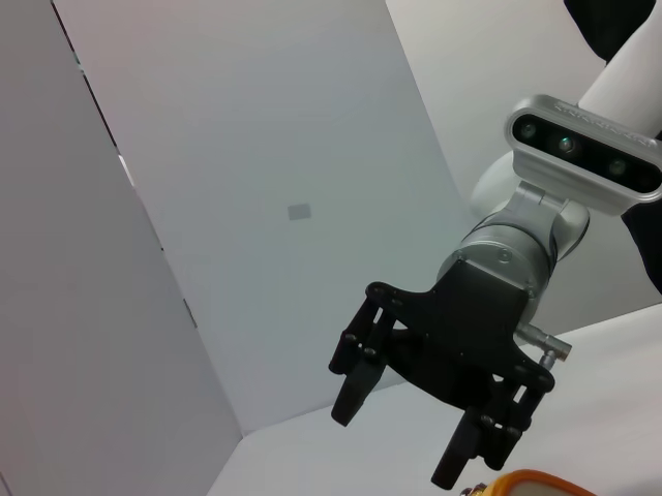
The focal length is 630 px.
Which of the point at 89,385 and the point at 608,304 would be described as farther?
the point at 608,304

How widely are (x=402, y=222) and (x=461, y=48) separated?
754 mm

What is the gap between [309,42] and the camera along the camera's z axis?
79.8cm

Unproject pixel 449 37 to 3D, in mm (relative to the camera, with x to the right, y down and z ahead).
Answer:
(280, -479, 1420)

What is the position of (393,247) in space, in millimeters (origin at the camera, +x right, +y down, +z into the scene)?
(92, -5, 828)

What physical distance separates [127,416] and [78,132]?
35.3cm

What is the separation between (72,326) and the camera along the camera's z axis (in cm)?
63.2

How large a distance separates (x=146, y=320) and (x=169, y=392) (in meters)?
0.090

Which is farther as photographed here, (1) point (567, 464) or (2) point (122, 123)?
(2) point (122, 123)

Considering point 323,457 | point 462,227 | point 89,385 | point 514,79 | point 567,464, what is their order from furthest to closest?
point 514,79, point 462,227, point 323,457, point 89,385, point 567,464

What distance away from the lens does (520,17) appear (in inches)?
54.73

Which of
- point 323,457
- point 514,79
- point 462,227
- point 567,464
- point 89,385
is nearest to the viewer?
point 567,464

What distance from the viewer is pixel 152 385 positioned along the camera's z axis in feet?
2.389

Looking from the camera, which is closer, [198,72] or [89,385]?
[89,385]

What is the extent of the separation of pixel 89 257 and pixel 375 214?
354 millimetres

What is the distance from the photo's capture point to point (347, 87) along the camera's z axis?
80.2cm

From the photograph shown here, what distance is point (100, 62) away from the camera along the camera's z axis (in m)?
0.840

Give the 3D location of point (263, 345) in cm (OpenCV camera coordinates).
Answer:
(-8.4, 13.1, 87.3)

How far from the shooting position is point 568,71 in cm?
135.9

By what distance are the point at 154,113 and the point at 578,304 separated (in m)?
1.050

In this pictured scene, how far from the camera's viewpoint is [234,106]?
0.826m

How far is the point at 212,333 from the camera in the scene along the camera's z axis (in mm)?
880

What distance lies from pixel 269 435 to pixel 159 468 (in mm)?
199
